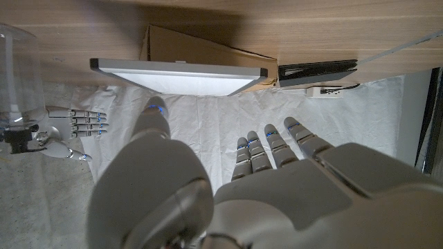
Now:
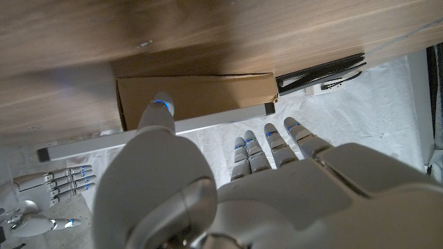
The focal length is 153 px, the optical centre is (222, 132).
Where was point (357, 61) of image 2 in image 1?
[350, 66]
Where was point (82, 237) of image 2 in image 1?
[75, 180]
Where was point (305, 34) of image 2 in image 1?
[304, 24]
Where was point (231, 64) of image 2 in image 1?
[242, 38]
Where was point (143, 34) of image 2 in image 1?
out of view
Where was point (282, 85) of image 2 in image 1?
[283, 74]
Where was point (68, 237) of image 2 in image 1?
[63, 176]
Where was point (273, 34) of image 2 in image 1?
[278, 17]
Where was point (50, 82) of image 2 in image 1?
[99, 13]
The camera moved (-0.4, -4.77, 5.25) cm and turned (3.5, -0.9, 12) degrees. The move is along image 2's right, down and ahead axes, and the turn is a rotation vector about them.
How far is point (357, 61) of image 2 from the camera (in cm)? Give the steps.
Match in image 1: (350, 66)
Lens distortion: small, but non-square pixels can throw off triangulation
Depth: about 32.1 cm
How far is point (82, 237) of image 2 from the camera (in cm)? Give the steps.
Match in image 1: (75, 180)
Lens distortion: small, but non-square pixels can throw off triangulation
Depth: about 87.9 cm
